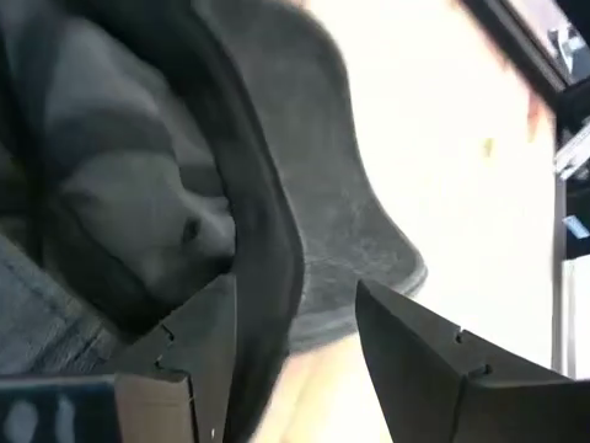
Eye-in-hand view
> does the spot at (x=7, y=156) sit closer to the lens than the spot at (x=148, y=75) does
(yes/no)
Yes
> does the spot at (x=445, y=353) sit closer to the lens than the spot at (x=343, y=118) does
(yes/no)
Yes
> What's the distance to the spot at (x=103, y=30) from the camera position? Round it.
18 cm
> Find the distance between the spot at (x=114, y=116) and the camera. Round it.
16 cm
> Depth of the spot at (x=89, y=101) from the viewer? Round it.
16 cm
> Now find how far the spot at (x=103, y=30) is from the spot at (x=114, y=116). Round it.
5 cm
